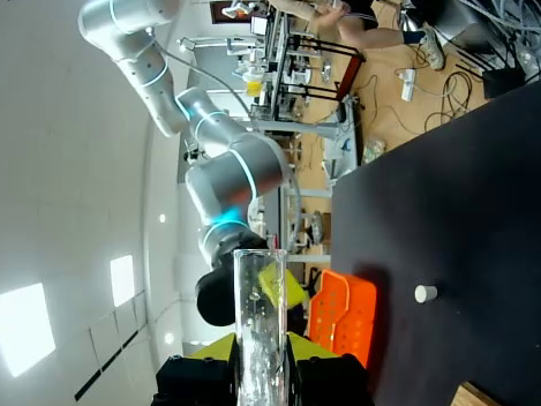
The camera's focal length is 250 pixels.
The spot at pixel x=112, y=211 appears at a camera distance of 8.4 feet.
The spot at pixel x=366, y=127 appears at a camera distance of 6.4 feet.
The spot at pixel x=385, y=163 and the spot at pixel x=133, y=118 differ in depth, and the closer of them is the spot at pixel x=385, y=163.
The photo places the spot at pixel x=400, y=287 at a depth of 1.1 feet.
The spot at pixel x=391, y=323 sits 1.1 feet from the camera.
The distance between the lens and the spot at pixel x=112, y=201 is 8.4 feet.
